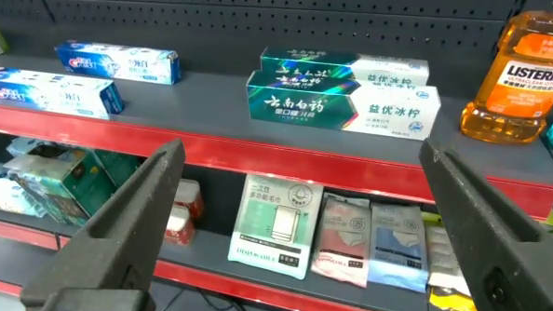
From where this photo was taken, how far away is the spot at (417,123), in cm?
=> 32.7 centimeters
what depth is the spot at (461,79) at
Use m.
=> 0.448 meters
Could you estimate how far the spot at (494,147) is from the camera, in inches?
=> 13.0 inches
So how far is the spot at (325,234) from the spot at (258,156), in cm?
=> 41.2 centimeters
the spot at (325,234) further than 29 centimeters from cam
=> Yes
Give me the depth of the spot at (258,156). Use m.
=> 0.346 meters
